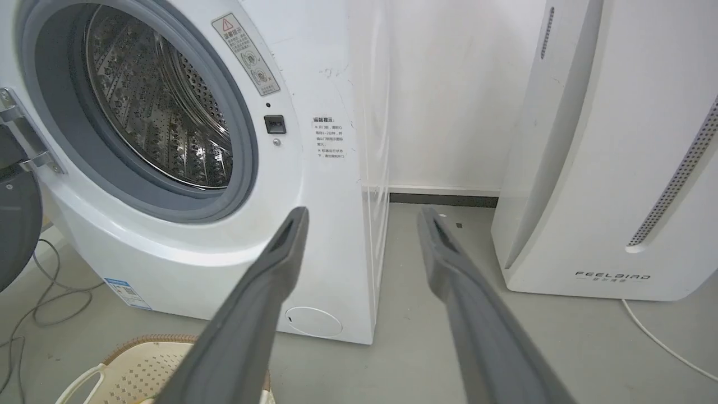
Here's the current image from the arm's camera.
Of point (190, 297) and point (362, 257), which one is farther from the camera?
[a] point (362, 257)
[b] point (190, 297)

[b]

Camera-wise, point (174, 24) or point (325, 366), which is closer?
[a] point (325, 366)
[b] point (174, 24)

[b]

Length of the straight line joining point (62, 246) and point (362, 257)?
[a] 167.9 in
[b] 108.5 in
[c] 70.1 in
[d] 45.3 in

[d]

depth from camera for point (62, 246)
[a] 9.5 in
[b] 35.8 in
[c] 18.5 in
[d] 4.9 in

[b]

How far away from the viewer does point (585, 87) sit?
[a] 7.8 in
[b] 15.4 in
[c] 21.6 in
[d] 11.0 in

[b]

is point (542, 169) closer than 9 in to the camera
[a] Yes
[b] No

[b]

